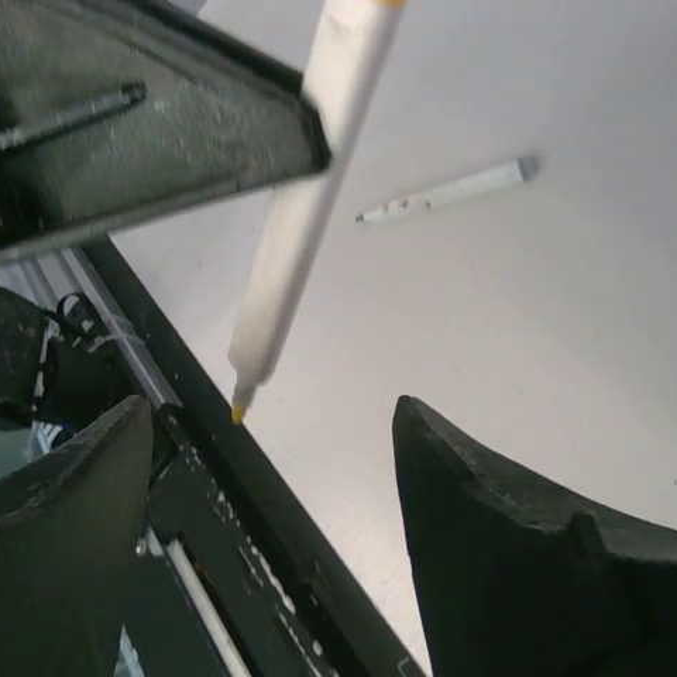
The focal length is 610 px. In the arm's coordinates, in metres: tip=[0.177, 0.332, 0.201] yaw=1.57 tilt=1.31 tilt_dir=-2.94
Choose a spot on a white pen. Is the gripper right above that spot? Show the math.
White pen: at (356, 28)
Going straight down, the gripper lands at: (273, 407)
Gap right in the image ≈ 0.055 m
Gap up in the image ≈ 0.043 m
Image right, in the arm's axes = (cos(yaw), sin(yaw)) = (cos(1.57), sin(1.57)) = (0.001, 1.000)
Image up, in the arm's axes = (-sin(yaw), cos(yaw)) = (-1.000, 0.001)
Move = gap right × image right + gap up × image up = 0.055 × (0.001, 1.000) + 0.043 × (-1.000, 0.001) = (-0.043, 0.055) m
New position = tip + move = (0.177, 0.332) + (-0.043, 0.055) = (0.134, 0.387) m
Distance to move = √((-0.043)² + 0.055²) = 0.070 m
Lined up (within 0.02 m)? 0.070 ≥ 0.02, so no
